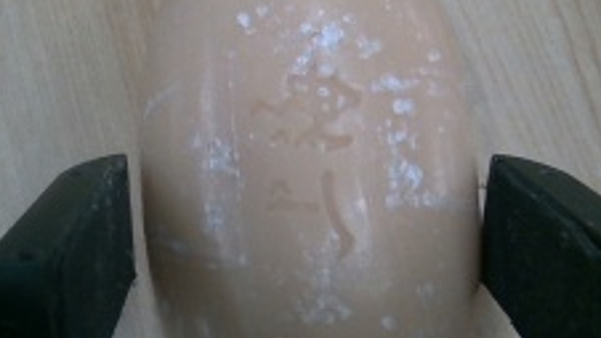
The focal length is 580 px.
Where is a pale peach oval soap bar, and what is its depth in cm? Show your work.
Location: (312, 184)
Endpoints: (142, 186), (474, 186)
Apparent span = 474 - 142 = 332 px
Physical span ~ 4.8 cm
Depth = focal length * physical span / apparent span = 580 * 4.8 / 332 = 8.4 cm
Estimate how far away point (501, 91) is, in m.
0.116
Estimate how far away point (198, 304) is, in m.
0.090
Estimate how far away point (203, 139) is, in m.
0.090
